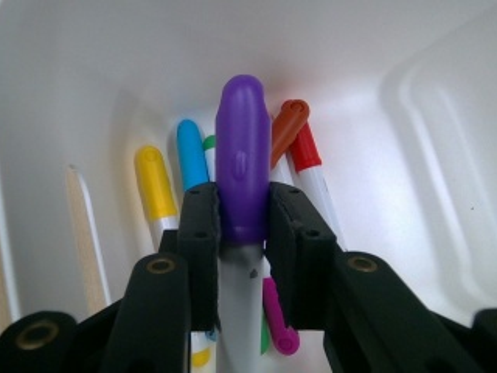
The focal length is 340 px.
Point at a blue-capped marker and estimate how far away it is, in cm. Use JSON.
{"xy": [190, 143], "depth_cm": 20.8}
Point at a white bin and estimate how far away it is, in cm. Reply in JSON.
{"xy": [413, 73], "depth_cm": 22.8}
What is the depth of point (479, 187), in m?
0.23
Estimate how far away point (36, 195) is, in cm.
9.3
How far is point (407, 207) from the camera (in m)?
0.23
